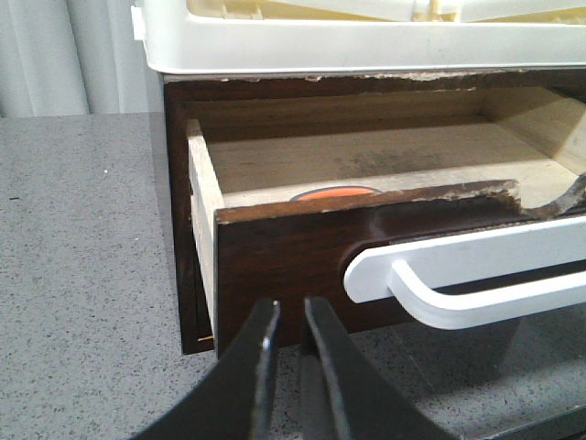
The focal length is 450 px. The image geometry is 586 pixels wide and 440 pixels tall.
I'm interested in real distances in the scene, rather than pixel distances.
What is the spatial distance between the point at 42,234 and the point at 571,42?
1.595 feet

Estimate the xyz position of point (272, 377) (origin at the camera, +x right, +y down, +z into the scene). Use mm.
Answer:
(-4, 33, 84)

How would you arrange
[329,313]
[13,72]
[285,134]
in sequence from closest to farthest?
1. [329,313]
2. [285,134]
3. [13,72]

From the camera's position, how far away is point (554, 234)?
8.64 inches

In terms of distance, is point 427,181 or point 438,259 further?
point 427,181

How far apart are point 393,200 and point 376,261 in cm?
2.8

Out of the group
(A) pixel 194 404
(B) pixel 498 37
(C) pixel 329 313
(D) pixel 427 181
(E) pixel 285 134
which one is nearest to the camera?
(A) pixel 194 404

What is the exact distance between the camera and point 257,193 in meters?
0.319

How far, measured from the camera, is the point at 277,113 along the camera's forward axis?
0.406 m

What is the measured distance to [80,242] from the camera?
0.449 metres

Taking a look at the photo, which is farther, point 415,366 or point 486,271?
point 415,366

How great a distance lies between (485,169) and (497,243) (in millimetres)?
180

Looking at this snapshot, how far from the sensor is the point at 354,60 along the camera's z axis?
0.273 metres

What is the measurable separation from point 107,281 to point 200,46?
0.254 m

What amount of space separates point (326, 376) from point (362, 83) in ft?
0.742

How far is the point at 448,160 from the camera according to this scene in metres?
0.381

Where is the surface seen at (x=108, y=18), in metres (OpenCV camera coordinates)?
(-0.275, -0.271, 0.677)

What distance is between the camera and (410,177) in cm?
35.3

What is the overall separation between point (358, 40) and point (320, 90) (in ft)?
0.118

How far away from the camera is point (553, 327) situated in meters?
0.395

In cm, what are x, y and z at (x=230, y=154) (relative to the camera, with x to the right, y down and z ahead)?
(-5.1, -3.8, 36.3)

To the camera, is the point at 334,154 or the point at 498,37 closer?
the point at 498,37

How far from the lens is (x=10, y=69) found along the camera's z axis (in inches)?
26.38
